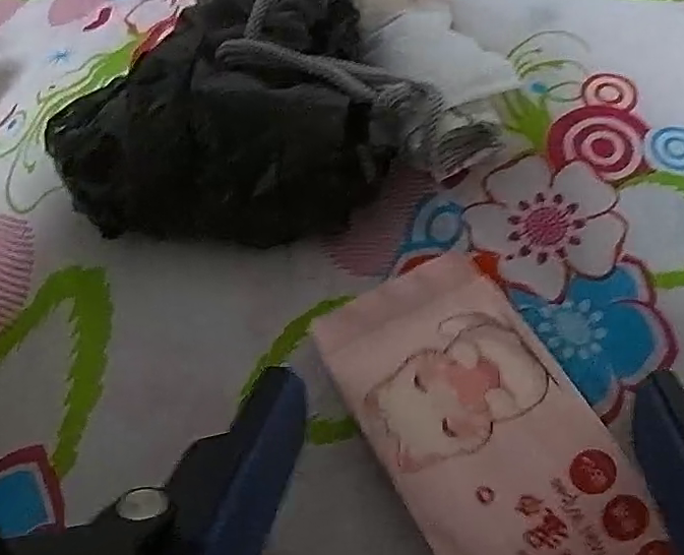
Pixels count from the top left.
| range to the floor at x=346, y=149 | not in view |
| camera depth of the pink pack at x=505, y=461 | 11 cm |
